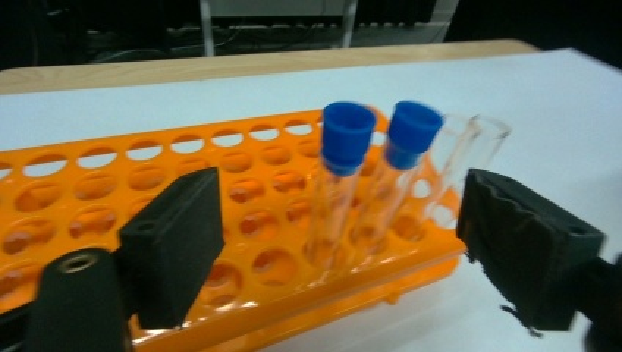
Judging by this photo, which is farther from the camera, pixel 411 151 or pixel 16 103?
pixel 16 103

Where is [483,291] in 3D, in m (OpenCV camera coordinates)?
(0.103, 0.068, 0.187)

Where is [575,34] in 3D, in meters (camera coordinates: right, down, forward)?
(0.792, -0.422, 0.940)

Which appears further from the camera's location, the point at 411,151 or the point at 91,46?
the point at 91,46

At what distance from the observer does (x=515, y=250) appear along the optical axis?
0.073 metres

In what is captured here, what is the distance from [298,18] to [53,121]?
2056 mm

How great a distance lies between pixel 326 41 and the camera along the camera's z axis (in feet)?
6.601

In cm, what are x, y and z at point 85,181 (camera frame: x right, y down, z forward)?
(-11.0, 0.3, 15.5)

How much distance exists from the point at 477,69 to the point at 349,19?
1.418 meters

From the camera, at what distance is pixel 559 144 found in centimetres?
31.6

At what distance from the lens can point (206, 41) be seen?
5.006 feet

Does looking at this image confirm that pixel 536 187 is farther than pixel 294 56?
No

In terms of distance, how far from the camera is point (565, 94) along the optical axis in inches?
15.97

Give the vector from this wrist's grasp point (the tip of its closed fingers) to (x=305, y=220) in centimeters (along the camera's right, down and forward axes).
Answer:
(-1.3, 1.5, 4.3)

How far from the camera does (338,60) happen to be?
44.4 cm

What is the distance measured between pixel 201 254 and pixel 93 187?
0.351 ft

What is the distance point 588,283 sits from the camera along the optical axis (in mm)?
62

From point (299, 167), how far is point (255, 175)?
0.081 feet

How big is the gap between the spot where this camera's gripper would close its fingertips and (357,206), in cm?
5.2

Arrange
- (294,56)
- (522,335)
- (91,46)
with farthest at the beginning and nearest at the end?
(91,46) > (294,56) > (522,335)

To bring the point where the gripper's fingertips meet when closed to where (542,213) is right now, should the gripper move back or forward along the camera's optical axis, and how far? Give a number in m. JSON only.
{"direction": "back", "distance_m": 0.044}

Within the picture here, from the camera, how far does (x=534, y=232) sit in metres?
0.068

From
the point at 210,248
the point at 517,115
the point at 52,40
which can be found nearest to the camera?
the point at 210,248

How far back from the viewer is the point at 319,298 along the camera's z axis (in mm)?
131

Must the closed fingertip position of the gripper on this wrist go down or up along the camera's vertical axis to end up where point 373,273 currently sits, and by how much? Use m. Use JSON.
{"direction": "down", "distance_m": 0.036}

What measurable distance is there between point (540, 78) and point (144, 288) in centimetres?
53.2

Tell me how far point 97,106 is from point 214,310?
0.795ft
